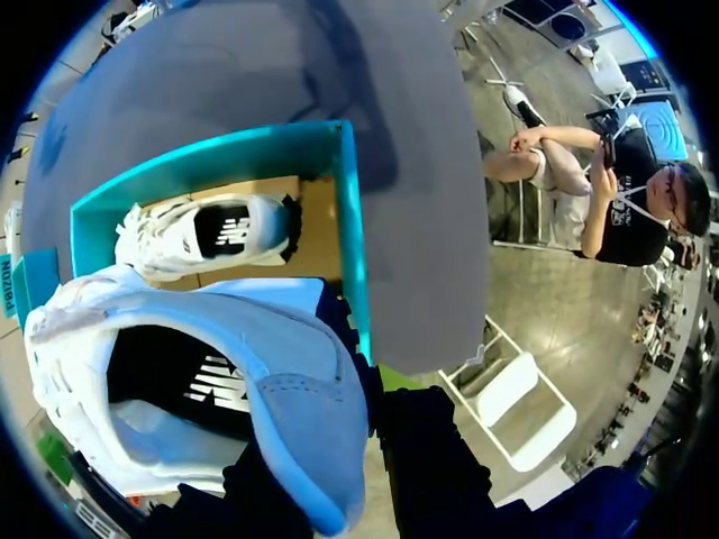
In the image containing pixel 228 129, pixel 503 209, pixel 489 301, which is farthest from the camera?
pixel 489 301

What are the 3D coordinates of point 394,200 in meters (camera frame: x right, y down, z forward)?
(0.051, -0.103, 0.316)

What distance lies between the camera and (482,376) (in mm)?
1344

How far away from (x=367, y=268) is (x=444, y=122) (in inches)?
10.40

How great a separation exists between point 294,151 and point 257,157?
0.128ft

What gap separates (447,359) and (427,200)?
0.883 feet

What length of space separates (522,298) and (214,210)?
1.680 meters

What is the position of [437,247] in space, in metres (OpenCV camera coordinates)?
(0.118, -0.041, 0.337)

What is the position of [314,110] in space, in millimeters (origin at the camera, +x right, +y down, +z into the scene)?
(-62, -234, 275)

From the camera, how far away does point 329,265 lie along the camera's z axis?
312 mm

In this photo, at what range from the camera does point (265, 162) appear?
0.217 meters

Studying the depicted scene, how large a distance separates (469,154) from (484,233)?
0.432 ft

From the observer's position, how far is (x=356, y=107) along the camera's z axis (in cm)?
28.2

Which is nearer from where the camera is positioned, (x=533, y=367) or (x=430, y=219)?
(x=430, y=219)

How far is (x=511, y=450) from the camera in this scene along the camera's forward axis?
66.54 inches

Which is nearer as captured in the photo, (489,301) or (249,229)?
(249,229)

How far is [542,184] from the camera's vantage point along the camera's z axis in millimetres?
634

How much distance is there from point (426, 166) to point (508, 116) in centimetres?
145.4

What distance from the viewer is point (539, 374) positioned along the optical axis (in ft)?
2.975

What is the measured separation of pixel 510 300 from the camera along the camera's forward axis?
1291mm

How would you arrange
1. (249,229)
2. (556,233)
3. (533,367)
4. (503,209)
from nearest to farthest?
(249,229) < (556,233) < (533,367) < (503,209)

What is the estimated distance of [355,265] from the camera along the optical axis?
0.182 m

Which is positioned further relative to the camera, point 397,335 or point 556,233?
point 556,233
